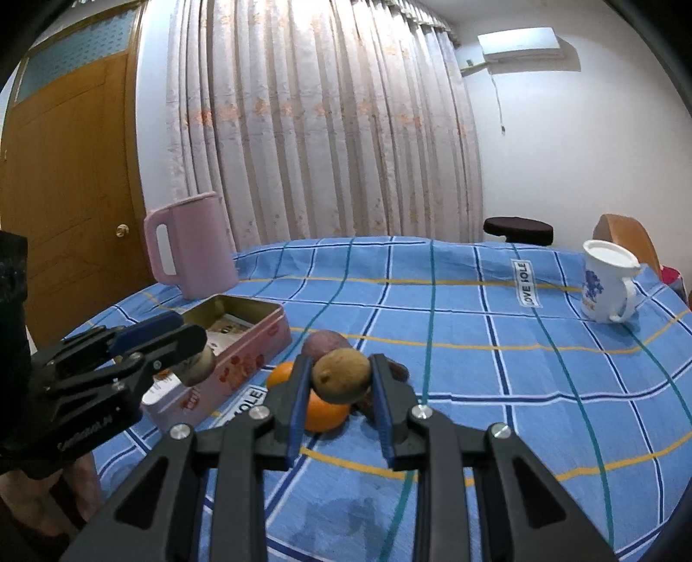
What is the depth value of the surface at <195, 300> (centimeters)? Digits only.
50.4
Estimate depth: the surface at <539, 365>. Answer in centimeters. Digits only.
20.1
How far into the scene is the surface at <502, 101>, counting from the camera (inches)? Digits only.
62.7
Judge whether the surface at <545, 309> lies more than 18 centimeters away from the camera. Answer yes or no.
Yes.
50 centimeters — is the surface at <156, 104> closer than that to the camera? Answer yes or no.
No.
